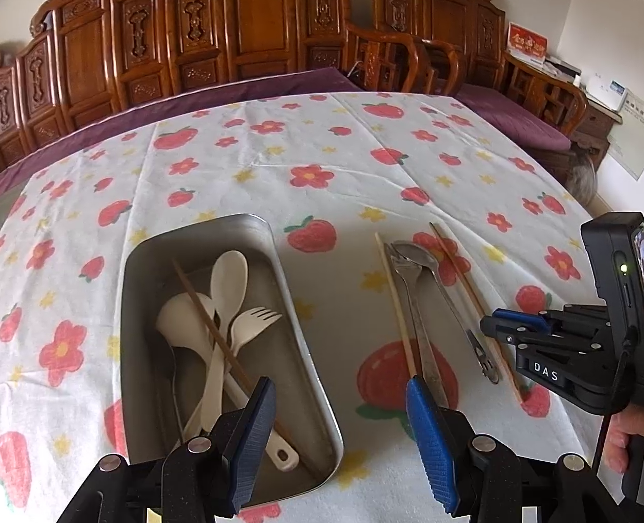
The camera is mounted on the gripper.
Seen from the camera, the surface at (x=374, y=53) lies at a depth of eight hundred sixty-three millimetres.
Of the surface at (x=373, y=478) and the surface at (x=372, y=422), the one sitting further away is the surface at (x=372, y=422).
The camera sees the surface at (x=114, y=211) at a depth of three hundred fifty millimetres.
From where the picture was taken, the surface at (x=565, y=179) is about one thousand fifty-one millimetres away.
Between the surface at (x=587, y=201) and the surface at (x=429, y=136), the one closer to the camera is the surface at (x=429, y=136).
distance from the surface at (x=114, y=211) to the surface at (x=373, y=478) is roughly four hundred fifteen millimetres
